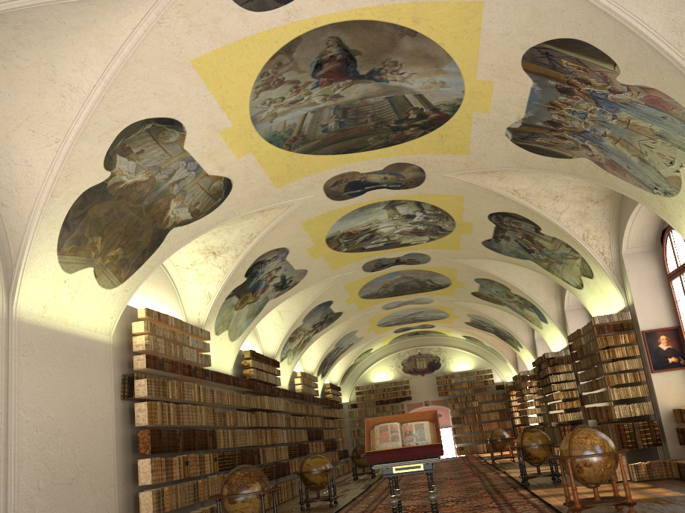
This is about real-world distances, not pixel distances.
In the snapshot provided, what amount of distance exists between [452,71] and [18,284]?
7.70 metres

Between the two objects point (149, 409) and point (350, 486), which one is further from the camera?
point (350, 486)

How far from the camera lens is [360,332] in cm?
3429

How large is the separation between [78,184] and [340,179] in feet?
21.3

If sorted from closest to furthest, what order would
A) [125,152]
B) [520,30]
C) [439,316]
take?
[520,30] < [125,152] < [439,316]

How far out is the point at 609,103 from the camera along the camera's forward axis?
10536mm

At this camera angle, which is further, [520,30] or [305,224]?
[305,224]

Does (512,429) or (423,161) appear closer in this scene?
(423,161)

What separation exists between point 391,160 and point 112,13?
756 cm

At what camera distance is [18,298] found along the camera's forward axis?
33.2 ft

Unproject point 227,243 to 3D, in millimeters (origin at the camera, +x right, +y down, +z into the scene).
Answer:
(-2877, -335, 16514)

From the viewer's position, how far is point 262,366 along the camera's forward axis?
22.2 meters

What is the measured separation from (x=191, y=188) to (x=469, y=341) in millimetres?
31498

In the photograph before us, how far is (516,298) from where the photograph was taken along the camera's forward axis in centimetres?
2541

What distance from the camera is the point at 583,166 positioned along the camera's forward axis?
12868 millimetres

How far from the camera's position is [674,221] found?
12.0 m

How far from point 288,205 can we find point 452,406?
27357mm

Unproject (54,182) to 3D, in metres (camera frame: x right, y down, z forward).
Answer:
(-4.32, -1.11, 9.83)

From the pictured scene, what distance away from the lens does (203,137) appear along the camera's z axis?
11512mm

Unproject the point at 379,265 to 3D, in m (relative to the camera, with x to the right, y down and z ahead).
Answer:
(1.32, 0.32, 23.40)

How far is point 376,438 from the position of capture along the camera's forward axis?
10.9 metres

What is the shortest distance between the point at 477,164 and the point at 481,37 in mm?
4908

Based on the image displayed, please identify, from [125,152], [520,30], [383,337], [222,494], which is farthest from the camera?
[383,337]
